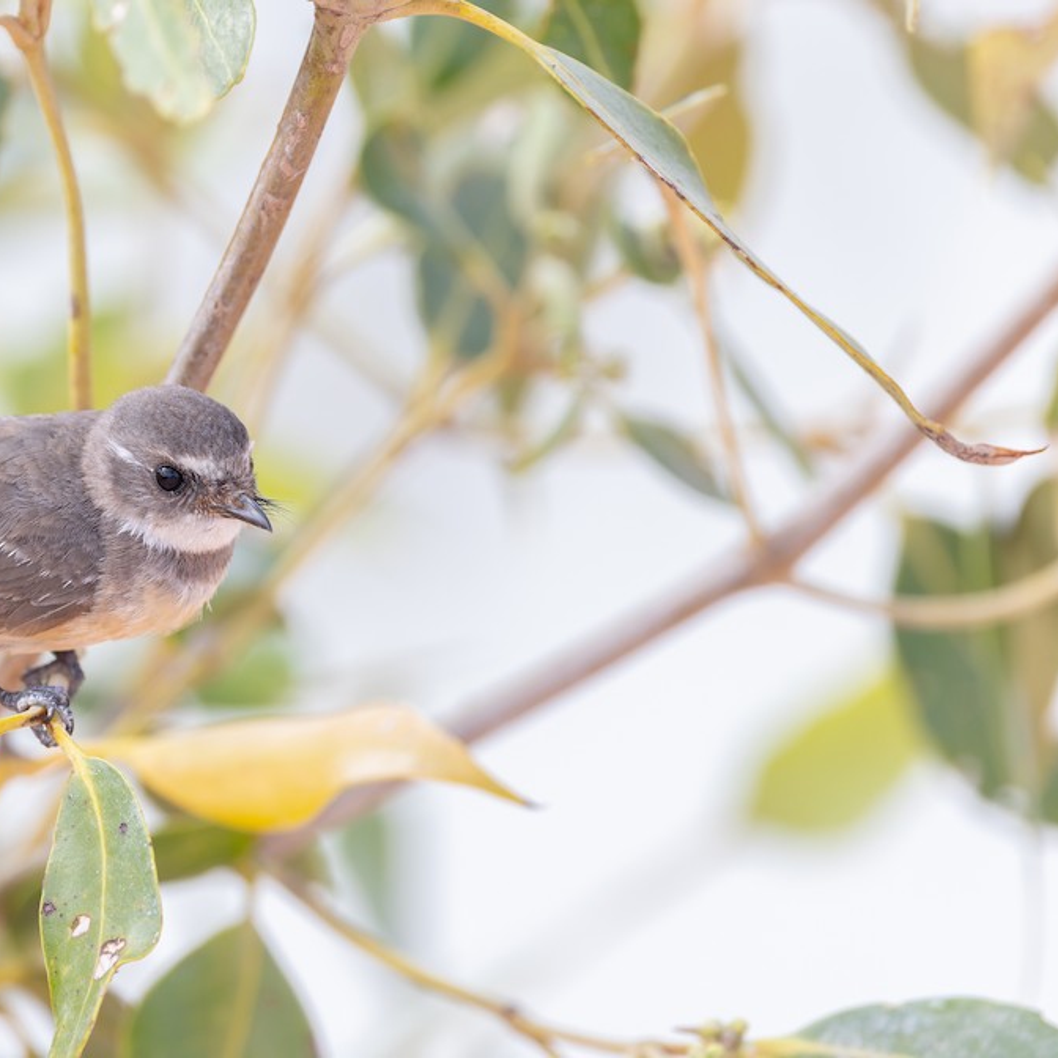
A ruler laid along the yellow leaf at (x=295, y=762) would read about 7 centimeters.
